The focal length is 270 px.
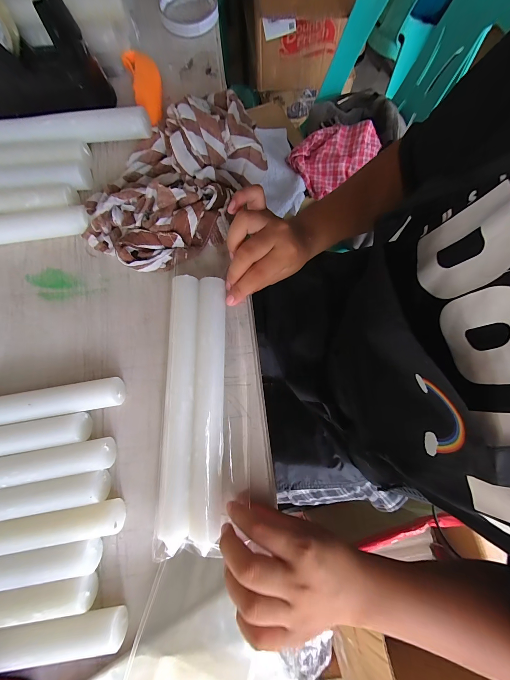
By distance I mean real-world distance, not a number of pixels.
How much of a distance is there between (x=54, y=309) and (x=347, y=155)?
0.587 metres

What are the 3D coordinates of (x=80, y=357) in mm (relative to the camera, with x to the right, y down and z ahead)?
(-194, 19, 299)

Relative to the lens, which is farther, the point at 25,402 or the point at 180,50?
the point at 180,50

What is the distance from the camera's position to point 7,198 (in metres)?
0.302

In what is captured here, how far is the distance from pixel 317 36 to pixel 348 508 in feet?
3.590

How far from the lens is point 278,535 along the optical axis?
0.687 feet

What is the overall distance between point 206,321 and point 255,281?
2.53 inches

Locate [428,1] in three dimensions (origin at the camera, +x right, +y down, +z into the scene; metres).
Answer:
(0.448, -0.876, 0.683)

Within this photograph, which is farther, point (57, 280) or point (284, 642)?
point (57, 280)

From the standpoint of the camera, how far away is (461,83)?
0.243 m

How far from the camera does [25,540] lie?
0.250 meters

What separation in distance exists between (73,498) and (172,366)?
154 millimetres

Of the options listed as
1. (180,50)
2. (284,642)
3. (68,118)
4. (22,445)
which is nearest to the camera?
(284,642)

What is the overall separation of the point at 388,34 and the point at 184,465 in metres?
1.206

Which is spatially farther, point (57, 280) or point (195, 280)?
point (57, 280)

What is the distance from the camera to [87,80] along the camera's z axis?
304 millimetres

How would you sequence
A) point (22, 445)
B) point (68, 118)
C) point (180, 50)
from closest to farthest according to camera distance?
1. point (22, 445)
2. point (68, 118)
3. point (180, 50)

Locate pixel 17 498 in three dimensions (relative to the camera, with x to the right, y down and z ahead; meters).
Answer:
(-0.226, 0.151, 0.256)

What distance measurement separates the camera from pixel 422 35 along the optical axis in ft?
2.509

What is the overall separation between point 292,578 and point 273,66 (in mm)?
1022

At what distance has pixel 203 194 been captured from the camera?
0.304 meters

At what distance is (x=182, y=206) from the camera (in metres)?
0.299

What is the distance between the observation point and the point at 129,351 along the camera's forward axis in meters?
0.296
